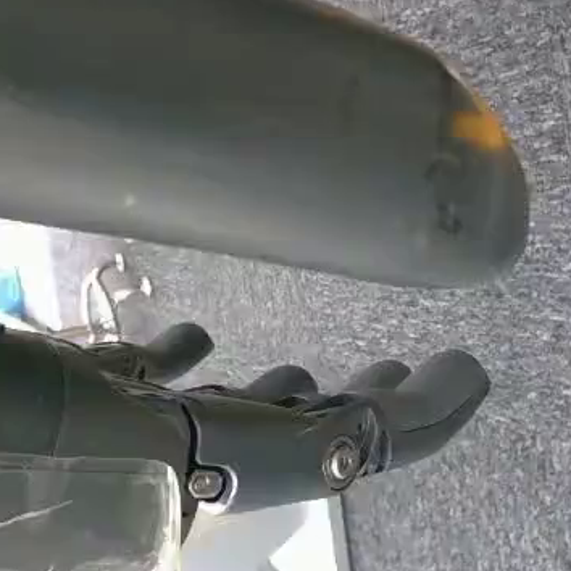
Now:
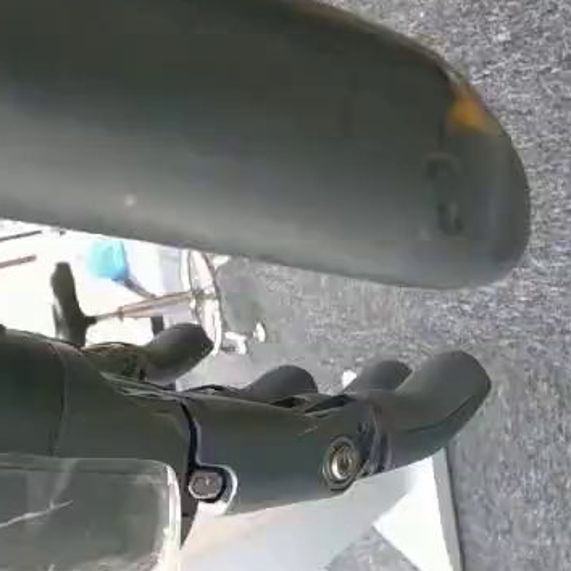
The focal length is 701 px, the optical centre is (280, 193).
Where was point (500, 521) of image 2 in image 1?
[389, 550]
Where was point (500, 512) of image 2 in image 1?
[390, 541]
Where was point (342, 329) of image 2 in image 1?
[242, 364]
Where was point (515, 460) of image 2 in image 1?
[403, 490]
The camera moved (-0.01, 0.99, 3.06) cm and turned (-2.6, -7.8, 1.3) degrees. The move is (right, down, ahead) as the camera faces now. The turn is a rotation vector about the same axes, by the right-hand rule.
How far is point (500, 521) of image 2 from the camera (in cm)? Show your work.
Match in image 1: (389, 550)
Lens distortion: small
With the camera's turn undone = (389, 550) rotated by (2.6, 7.8, -1.3) degrees = (494, 518)
Disparity in x = 494 − 500 = -6 px, too small to triangulate
Estimated depth ≈ 96.9 cm
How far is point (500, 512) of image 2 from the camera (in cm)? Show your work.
Match in image 1: (390, 541)
Lens distortion: small
With the camera's turn undone = (390, 541) rotated by (2.6, 7.8, -1.3) degrees = (495, 509)
Disparity in x = 495 − 500 = -5 px, too small to triangulate
Estimated depth ≈ 96.4 cm
